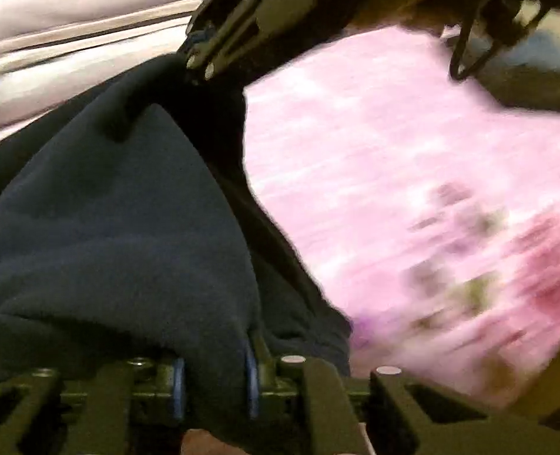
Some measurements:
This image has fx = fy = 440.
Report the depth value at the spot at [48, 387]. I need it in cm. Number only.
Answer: 7.8
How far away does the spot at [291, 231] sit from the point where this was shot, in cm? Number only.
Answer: 49.4
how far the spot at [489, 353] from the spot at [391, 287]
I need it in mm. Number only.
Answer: 132
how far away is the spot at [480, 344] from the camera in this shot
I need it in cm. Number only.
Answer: 41.9
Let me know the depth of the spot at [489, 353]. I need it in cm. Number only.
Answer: 41.4
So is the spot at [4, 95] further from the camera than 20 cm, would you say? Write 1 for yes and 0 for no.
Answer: 1
